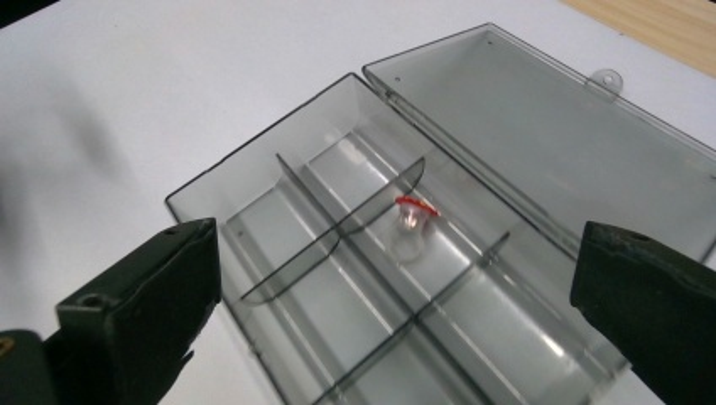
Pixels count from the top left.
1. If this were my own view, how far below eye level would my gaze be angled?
61 degrees
